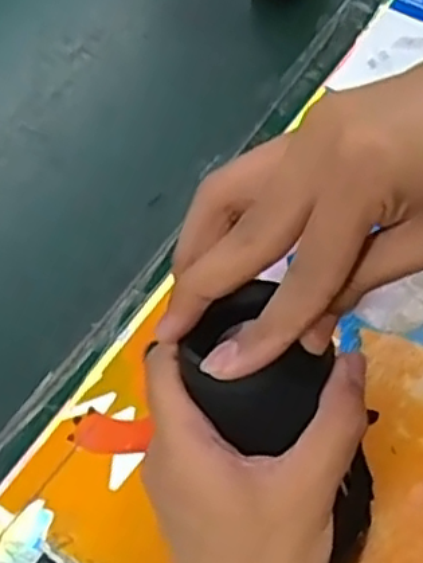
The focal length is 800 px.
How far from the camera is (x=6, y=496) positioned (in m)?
0.466

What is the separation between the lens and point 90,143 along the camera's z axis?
0.624 meters

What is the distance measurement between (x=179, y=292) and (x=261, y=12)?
1.369ft

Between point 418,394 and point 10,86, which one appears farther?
point 10,86

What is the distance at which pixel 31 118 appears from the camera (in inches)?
25.49

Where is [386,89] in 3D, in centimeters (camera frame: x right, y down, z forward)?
(6.6, -7.2, 29.8)

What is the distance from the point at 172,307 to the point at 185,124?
0.302 m

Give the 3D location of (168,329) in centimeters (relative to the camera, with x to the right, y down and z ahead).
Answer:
(-1.8, 2.0, 33.9)

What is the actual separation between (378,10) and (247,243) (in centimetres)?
39.5

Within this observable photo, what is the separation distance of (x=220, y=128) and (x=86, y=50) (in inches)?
5.96

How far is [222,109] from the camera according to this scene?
2.013 feet

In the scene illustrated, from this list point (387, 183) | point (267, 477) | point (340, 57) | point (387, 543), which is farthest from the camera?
point (340, 57)

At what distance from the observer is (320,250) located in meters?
0.298

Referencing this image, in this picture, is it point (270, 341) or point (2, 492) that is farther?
point (2, 492)

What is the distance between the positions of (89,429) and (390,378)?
0.184m

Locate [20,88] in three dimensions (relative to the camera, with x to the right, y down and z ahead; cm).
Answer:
(-15.3, -15.6, 66.6)

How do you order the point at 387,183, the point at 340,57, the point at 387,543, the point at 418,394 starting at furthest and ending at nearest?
the point at 340,57, the point at 418,394, the point at 387,543, the point at 387,183

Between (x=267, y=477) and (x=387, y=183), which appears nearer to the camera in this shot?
(x=387, y=183)

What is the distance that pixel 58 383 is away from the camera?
50.2 cm

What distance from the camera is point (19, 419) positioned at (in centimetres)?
49.2

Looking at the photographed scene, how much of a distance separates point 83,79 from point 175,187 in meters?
0.143

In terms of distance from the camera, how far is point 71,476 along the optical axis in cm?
46.8

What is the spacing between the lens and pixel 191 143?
1.973 ft
